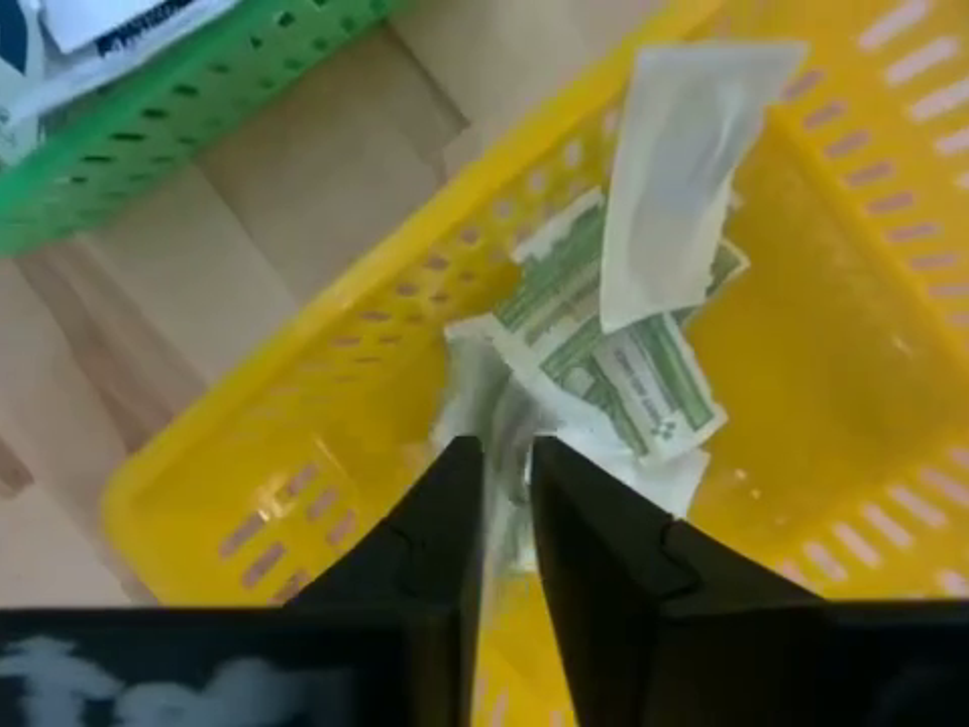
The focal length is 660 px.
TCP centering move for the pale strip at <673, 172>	Right: 2.3 centimetres; up: 4.8 centimetres
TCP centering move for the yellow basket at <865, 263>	Right: 7.5 centimetres; up: 2.8 centimetres
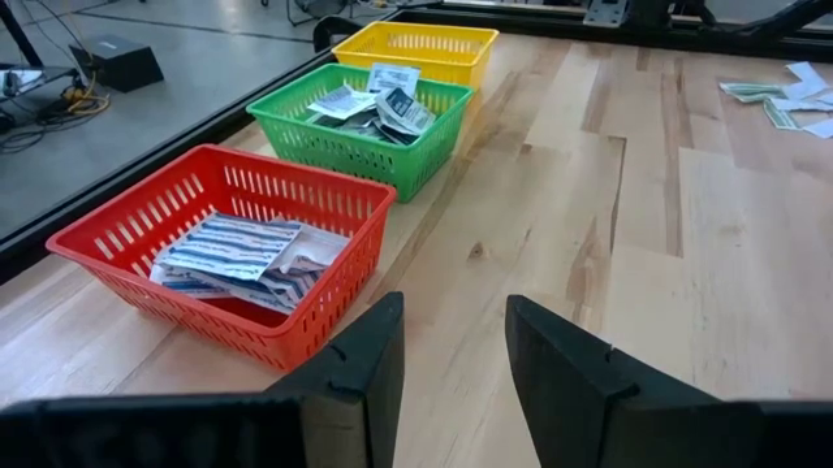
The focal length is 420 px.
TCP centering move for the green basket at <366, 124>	Left: 5.2 centimetres; up: 2.7 centimetres
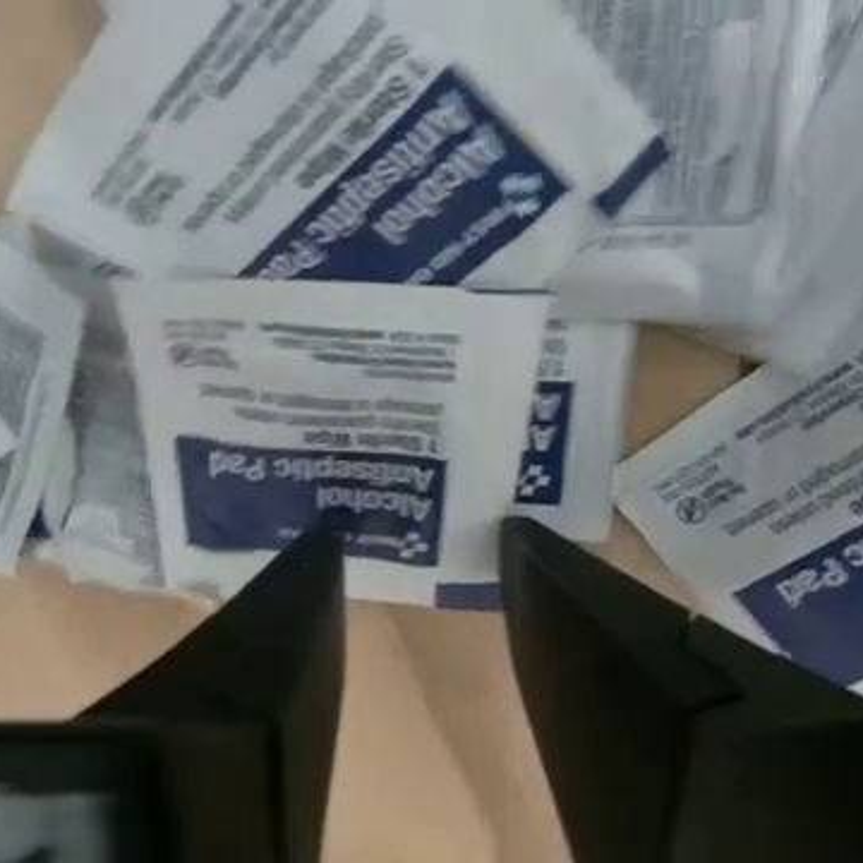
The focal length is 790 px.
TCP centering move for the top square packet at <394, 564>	Left: 0.6 centimetres; down: 0.0 centimetres
